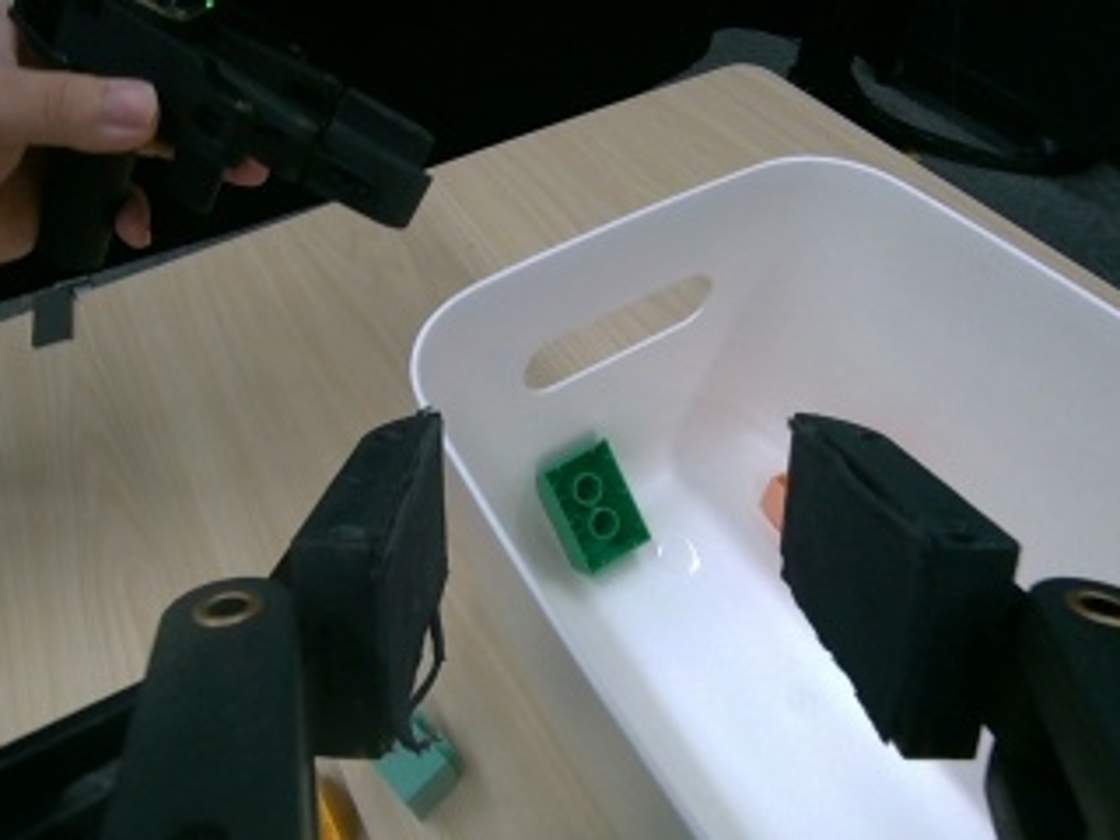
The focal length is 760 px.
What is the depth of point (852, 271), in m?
0.282
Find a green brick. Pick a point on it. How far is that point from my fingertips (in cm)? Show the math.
Where the fingertips would meet: pixel (612, 462), depth: about 11.2 cm
Green brick: pixel (586, 498), depth: about 31.0 cm
Ahead = object depth - fingertip depth = 31.0 - 11.2 = 19.8 cm
Right of the fingertips: about 0.5 cm
Down from the fingertips: about 2.6 cm
Straight-line distance = sqrt(ahead^2 + right^2 + down^2) = sqrt(19.8^2 + 0.5^2 + 2.6^2) = 20.0 cm
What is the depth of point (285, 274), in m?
0.455
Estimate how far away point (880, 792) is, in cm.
27.0
